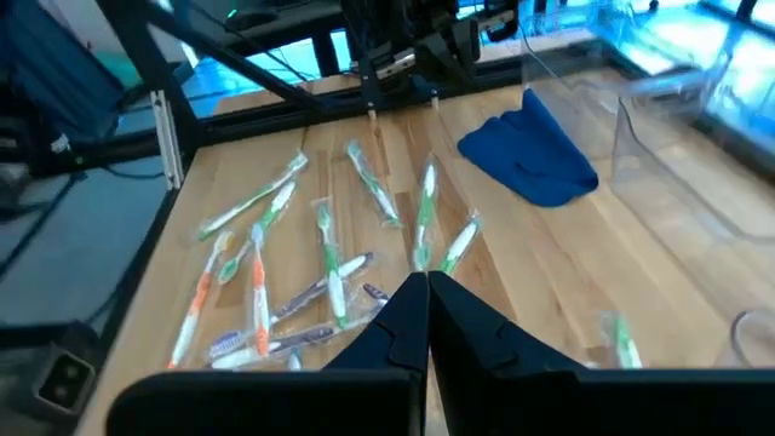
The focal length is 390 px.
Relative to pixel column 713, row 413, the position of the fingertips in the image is higher.
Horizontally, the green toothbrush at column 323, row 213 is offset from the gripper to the left.
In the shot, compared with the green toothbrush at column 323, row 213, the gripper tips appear lower.
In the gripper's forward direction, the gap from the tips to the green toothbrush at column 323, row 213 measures 0.361 m.
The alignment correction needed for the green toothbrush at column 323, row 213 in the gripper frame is 0.101 m to the left and 0.110 m down.
